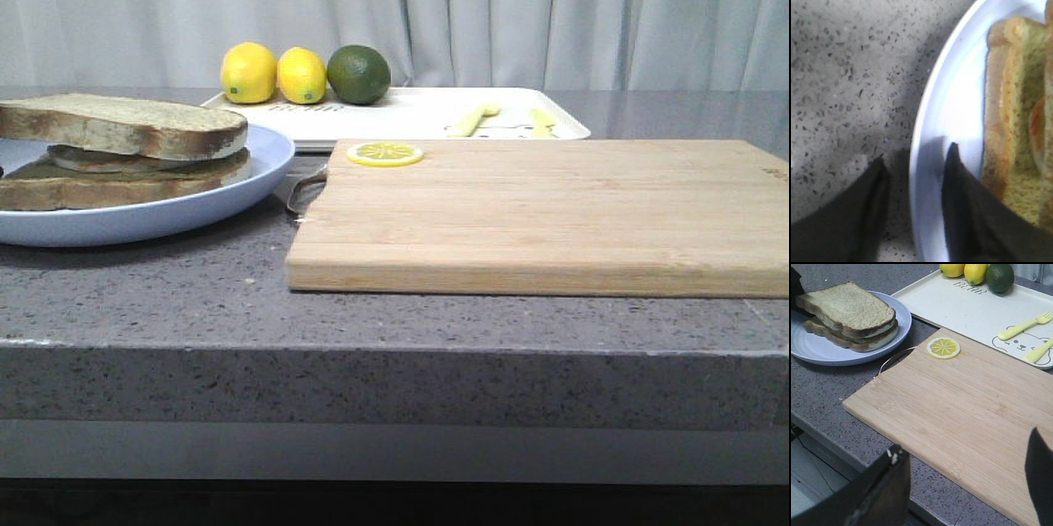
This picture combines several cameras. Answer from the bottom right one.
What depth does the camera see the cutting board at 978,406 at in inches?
Approx. 15 in.
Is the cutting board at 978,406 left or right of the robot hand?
Right.
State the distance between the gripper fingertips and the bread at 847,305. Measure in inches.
Approx. 17 in.
